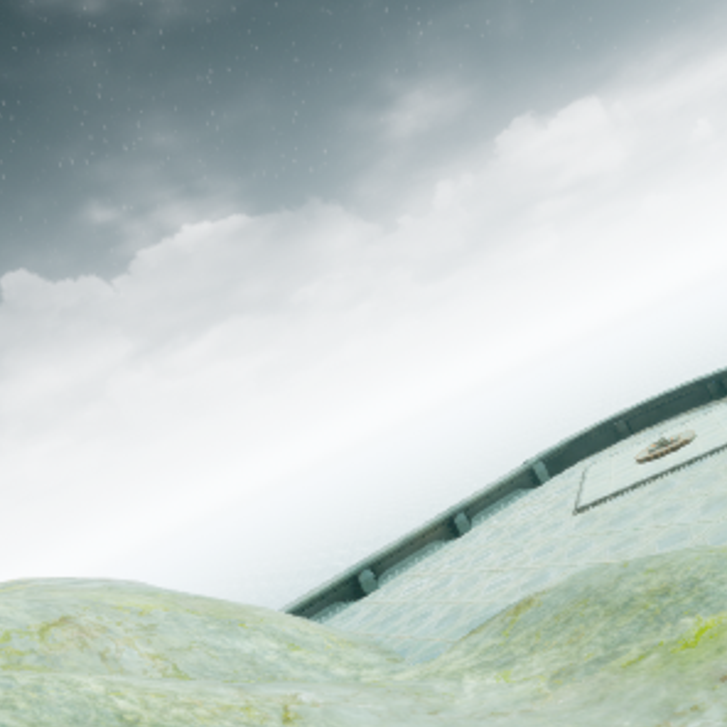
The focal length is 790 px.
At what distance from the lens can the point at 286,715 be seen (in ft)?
32.1

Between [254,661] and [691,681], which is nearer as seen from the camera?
[691,681]

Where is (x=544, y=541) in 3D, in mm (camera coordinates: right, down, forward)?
(4777, 4396, 20658)

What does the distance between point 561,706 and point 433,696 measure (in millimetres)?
1965

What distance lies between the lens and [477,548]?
2370 centimetres

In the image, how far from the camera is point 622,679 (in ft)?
32.6

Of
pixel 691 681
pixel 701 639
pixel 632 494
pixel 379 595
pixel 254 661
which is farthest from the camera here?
pixel 379 595

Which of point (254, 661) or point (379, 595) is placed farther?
point (379, 595)

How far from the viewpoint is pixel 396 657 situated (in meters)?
17.6

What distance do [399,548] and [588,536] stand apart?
8160mm

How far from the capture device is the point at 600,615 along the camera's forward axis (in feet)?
40.7

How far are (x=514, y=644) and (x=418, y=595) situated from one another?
28.0 feet

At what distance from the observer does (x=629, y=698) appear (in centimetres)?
929

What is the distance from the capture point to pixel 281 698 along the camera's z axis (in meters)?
10.4

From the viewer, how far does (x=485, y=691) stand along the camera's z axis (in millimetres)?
11311

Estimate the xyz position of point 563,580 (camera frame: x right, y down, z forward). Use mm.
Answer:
(4019, 4098, 15794)

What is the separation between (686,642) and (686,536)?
5.97 m

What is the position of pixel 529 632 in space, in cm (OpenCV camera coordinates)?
(288, 434, 1372)

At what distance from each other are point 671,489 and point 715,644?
403 inches

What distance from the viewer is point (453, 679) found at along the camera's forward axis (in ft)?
40.3

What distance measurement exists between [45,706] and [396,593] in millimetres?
15907

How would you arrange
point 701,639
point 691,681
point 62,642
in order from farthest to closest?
point 62,642
point 701,639
point 691,681

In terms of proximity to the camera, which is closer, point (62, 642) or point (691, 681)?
point (691, 681)
